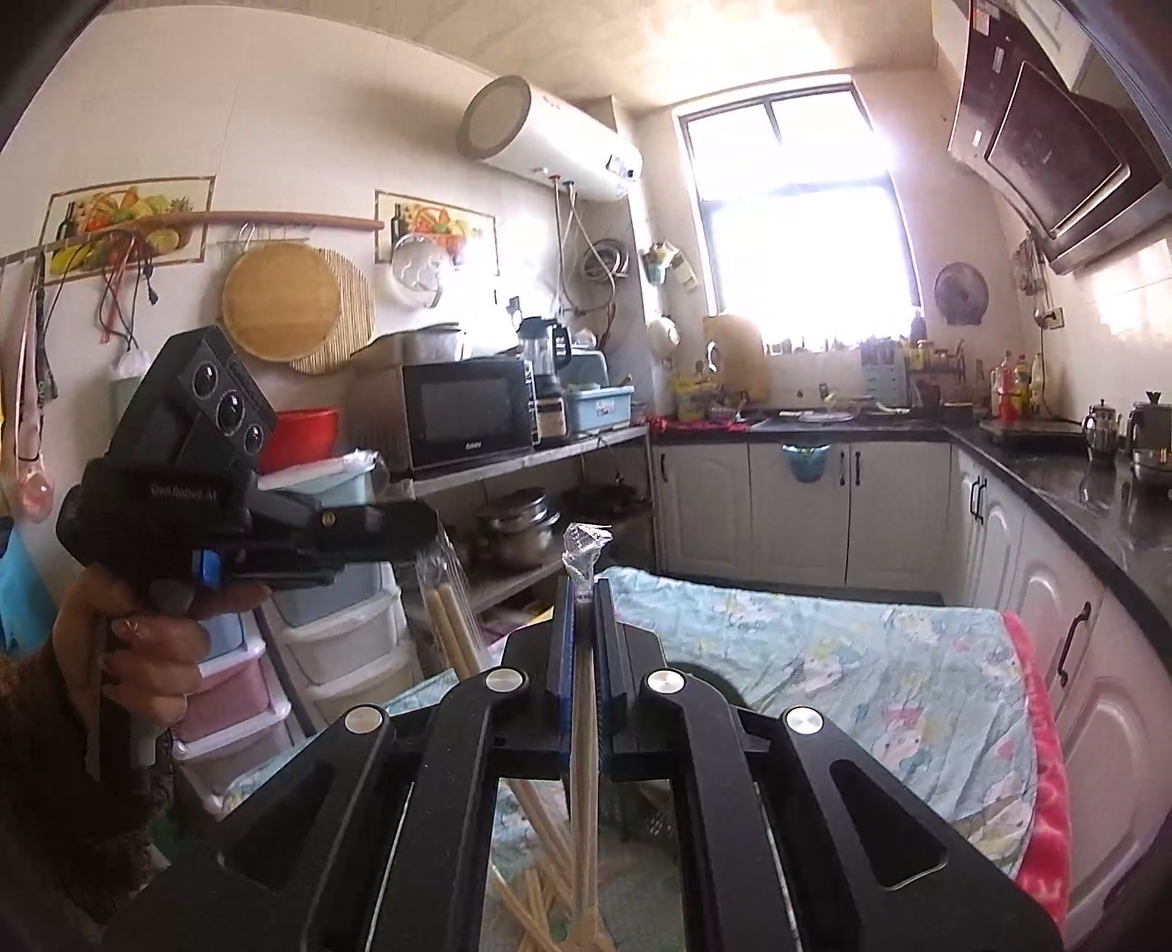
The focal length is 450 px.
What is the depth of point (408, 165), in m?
1.294
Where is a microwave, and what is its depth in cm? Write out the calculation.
Position in the image: (458, 411)
Opposite edges: (436, 363), (444, 467)
Size in pixels = sqrt((444 - 436)**2 + (467 - 363)**2) = 104 px
Physical size ~ 26.2 cm
Distance from the camera = focal length * physical size / size in pixels = 450 * 26.2 / 104 = 113.4 cm
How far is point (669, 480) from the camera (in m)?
1.924
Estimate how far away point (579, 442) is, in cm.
151.0
